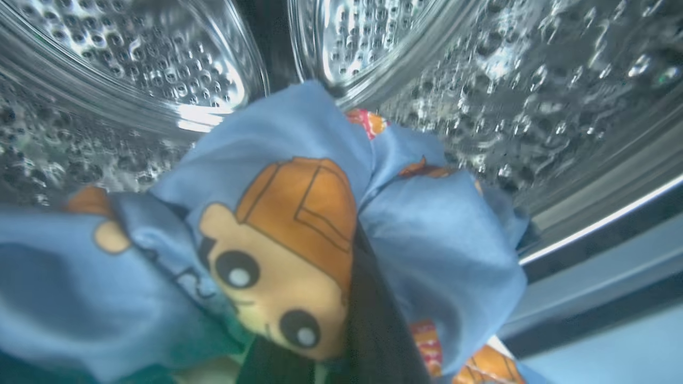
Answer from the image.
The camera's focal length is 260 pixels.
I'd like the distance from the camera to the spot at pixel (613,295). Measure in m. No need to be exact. 0.22 metres
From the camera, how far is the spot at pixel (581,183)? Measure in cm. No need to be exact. 25 centimetres
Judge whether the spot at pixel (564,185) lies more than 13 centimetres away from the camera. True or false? True
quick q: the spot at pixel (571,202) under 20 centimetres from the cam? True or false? False
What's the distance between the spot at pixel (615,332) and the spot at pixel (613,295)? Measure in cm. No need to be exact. 3 centimetres
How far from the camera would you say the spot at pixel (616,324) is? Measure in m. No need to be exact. 0.22 metres
